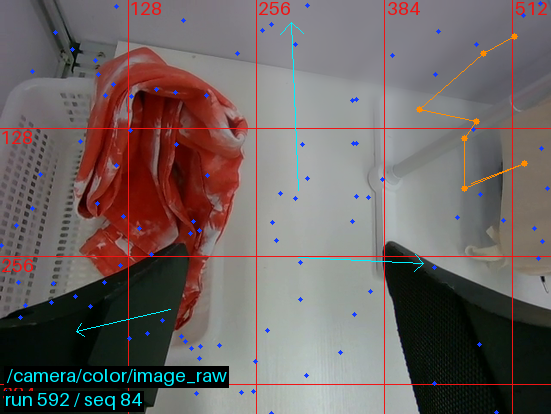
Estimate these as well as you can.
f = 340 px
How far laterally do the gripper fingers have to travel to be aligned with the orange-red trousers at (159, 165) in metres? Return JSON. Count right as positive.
{"right_m": -0.136}
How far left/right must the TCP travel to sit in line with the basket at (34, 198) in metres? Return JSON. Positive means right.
{"right_m": -0.326}
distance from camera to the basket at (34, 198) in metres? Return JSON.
{"estimate_m": 0.438}
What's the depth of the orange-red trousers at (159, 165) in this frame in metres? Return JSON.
{"estimate_m": 0.372}
